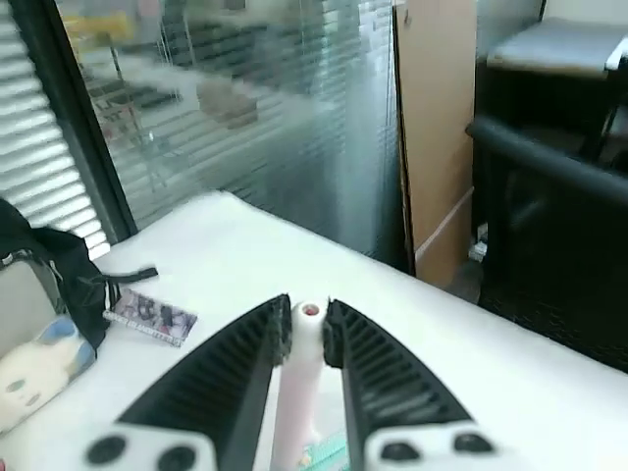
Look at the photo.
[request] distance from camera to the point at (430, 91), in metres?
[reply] 1.106
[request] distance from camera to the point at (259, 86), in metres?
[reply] 0.823
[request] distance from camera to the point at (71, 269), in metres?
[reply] 0.471
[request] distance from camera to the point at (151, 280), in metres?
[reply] 0.622
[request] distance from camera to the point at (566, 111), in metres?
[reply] 1.523
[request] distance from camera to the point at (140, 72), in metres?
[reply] 0.647
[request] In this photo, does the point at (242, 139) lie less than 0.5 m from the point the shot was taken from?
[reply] No.
